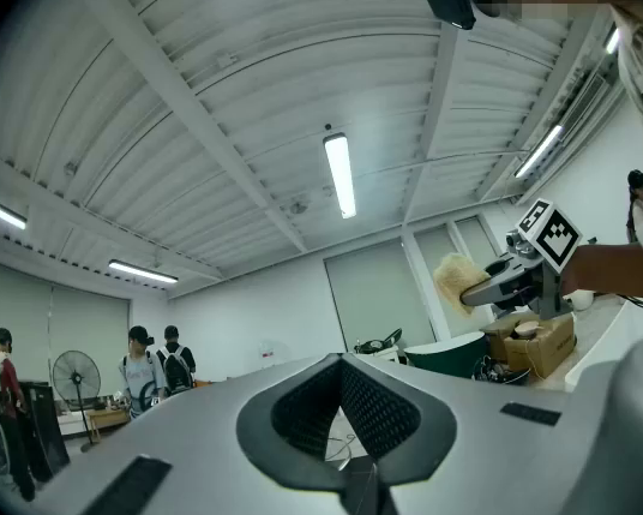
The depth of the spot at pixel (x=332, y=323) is 313cm.
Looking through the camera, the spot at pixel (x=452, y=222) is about 313cm away.
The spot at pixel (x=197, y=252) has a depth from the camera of 291cm.
